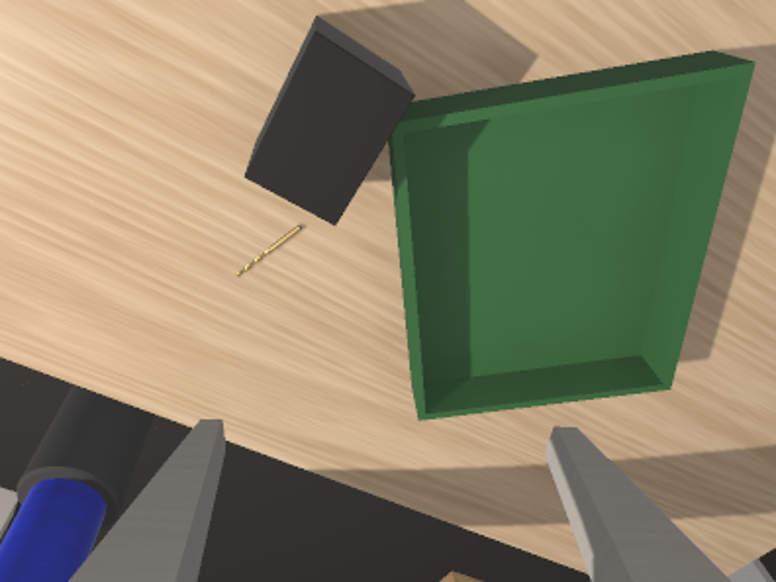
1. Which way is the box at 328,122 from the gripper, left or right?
left
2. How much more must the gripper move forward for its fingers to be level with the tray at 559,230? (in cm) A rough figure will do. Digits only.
27
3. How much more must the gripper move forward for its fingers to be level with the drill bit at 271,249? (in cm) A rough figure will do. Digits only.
27
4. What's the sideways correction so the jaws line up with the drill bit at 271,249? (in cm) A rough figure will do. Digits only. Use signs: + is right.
-5
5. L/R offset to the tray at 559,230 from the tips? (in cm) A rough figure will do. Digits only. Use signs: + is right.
+14
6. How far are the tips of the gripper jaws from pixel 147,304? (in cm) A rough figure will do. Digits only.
33
